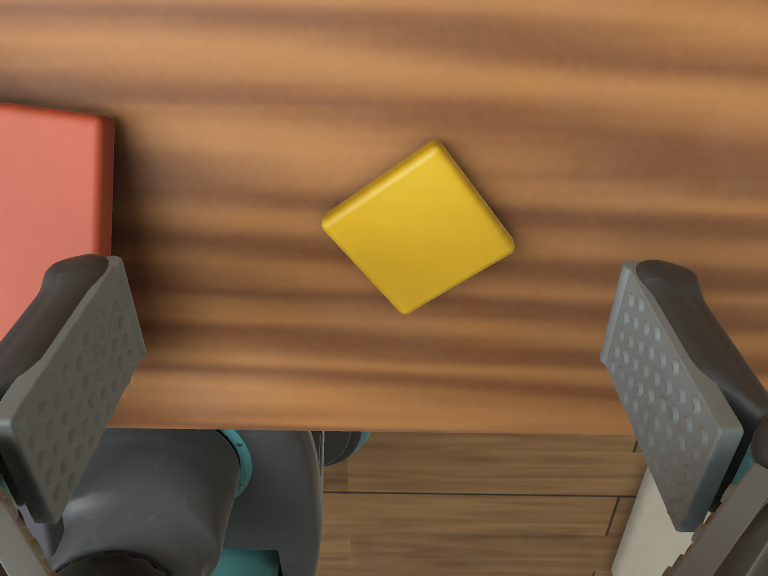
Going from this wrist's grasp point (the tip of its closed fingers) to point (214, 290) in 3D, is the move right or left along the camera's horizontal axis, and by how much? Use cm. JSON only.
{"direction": "left", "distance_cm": 4.3}

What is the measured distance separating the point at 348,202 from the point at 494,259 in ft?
0.13

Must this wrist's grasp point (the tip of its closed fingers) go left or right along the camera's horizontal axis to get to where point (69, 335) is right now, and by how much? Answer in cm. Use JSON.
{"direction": "left", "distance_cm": 4.9}

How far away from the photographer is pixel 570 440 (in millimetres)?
1227

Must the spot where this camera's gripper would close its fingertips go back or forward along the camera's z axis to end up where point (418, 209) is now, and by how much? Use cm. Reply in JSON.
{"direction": "forward", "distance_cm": 2.0}

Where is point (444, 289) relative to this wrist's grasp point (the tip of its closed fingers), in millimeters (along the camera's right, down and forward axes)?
(18, -3, 34)

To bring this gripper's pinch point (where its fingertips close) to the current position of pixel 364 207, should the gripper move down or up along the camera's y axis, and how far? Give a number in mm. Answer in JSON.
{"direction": "up", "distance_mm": 22}

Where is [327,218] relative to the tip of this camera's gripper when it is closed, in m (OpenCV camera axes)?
(-0.011, -0.020, 0.024)

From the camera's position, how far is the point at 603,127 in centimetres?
15.1

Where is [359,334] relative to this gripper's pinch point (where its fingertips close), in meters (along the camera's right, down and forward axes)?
(-0.004, 0.009, 0.050)

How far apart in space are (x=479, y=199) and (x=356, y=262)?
3.4 cm

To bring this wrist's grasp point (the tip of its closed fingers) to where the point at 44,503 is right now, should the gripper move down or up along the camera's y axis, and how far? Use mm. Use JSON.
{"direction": "down", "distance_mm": 30}

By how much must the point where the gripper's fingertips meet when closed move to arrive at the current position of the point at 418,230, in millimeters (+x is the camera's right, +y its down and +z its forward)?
(11, -17, 24)

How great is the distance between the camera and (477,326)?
0.605 ft

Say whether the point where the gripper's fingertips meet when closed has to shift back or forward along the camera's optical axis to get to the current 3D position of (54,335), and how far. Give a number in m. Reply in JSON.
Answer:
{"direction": "back", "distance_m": 0.028}

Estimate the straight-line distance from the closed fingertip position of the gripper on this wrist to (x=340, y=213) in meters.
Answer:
0.03

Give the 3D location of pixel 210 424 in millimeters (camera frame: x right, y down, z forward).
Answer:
(-54, 43, 209)

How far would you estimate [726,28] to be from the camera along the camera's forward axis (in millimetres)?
138

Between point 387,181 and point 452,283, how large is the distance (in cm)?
3.3

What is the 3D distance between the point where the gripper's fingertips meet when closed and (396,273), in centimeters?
3.2
